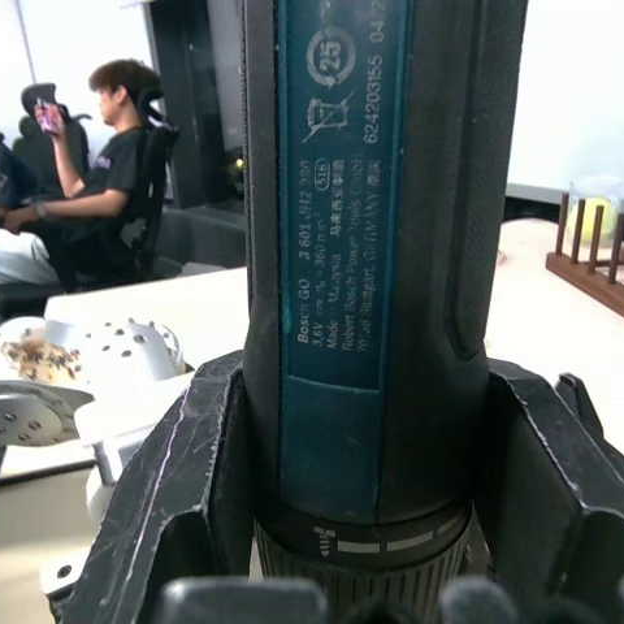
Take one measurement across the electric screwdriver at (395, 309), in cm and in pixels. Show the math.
Real size ~ 3.1 cm
Edge pixels: (251, 309), (486, 309)
Size in pixels = 486 - 251 = 235 px
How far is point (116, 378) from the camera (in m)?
0.242
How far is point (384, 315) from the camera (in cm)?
6.2
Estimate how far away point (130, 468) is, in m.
0.062
